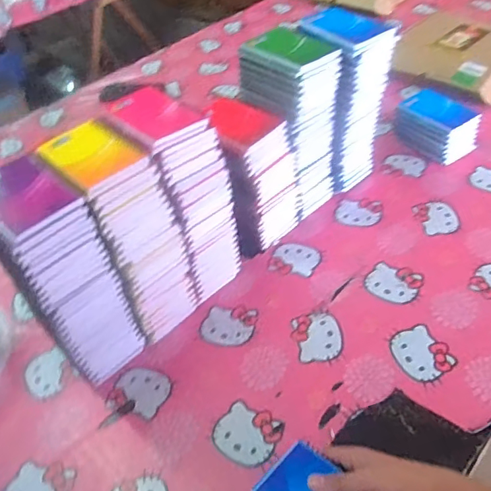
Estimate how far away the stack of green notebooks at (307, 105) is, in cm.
82.9
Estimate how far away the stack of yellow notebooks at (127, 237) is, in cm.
67.2
